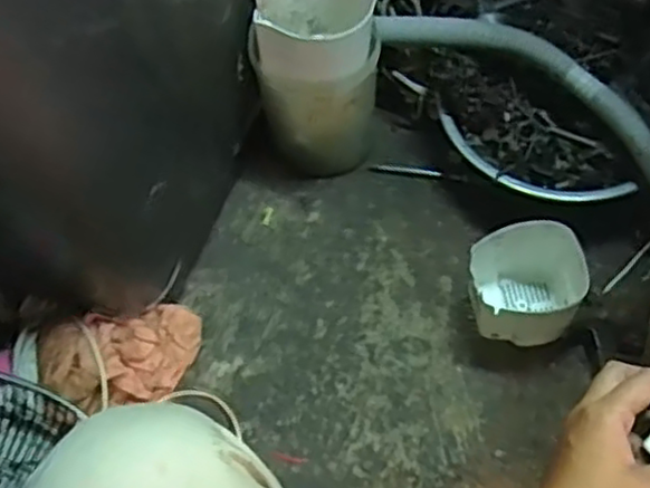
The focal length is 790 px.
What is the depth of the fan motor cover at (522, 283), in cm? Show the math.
Endpoints: (531, 220), (530, 347)
True size ≈ 13.8 cm
Size in the image = √((531 - 530)² + (347 - 220)²) = 127 px
Distance from the camera = focal length · true size / size in the image = 790 · 13.8 / 127 = 85.8 cm
